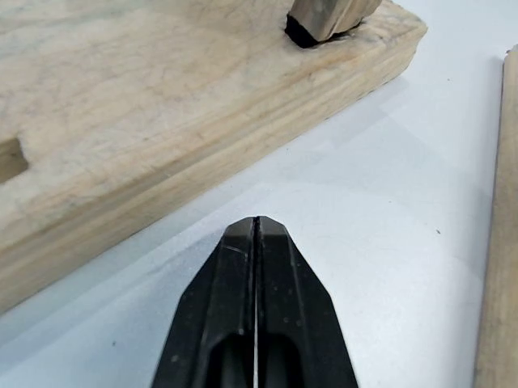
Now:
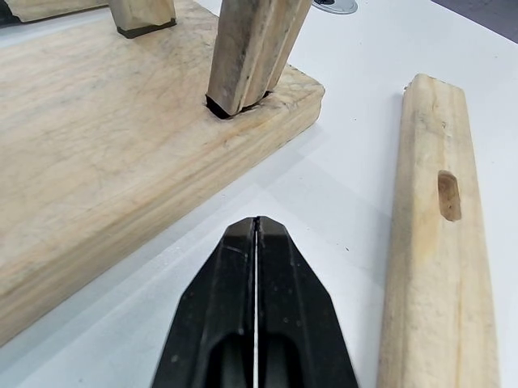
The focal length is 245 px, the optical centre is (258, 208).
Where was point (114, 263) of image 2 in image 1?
[166, 212]
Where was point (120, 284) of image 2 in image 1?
[172, 237]
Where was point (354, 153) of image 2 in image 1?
[448, 118]
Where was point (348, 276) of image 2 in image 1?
[441, 263]
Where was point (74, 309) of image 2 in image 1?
[119, 259]
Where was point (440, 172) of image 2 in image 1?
out of view
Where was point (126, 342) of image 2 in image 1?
hidden
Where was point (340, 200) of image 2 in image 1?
[431, 172]
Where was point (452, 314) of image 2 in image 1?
out of view
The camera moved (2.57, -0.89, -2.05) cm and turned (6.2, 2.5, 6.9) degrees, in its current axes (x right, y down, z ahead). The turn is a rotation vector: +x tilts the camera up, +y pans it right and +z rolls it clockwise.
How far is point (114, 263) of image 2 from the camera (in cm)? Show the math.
Match in image 1: (166, 212)
Lens distortion: small
Corrected for the turn = (166, 212) rotated by (-6.2, -2.5, -6.9) degrees = (155, 251)
Disparity in x = 155 - 114 = 41 px
Pixels from centre = 155 - 258 = -103 px
Depth = (focal length × move right - pixels from centre × move ahead) / disparity = (245 × 2.57 - (-103) × (-2.05)) / 41 = (629.65 - 211.15) / 41 = 418.5 / 41 = 10.2 cm
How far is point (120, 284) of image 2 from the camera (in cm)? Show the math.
Match in image 1: (172, 237)
Lens distortion: small
Corrected for the turn = (172, 237) rotated by (-6.2, -2.5, -6.9) degrees = (164, 276)
Disparity in x = 164 - 120 = 44 px
Pixels from centre = 164 - 258 = -94 px
Depth = (focal length × move right - pixels from centre × move ahead) / disparity = (245 × 2.57 - (-94) × (-2.05)) / 44 = (629.65 - 192.7) / 44 = 436.95 / 44 = 9.9 cm
